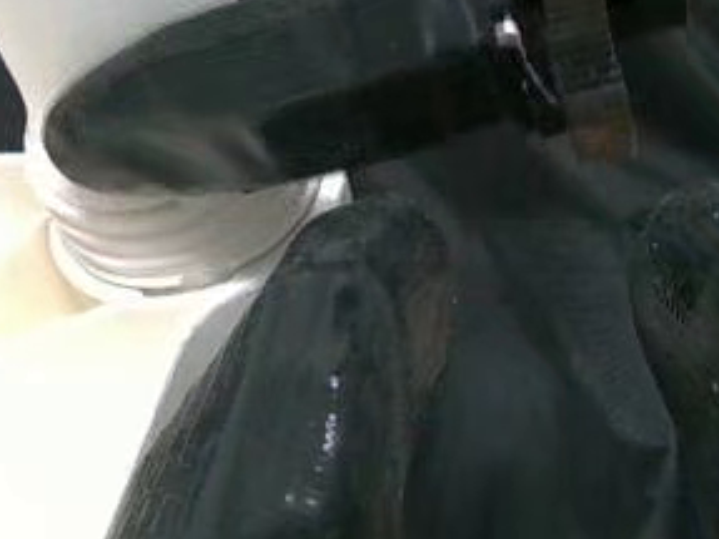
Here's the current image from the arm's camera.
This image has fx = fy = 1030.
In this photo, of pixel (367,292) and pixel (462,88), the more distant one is pixel (462,88).
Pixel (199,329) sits 6.4 inches from the camera.
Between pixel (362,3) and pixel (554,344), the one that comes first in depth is pixel (362,3).
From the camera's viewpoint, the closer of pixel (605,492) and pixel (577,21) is pixel (577,21).
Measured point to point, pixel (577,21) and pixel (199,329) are 3.0 inches apart.
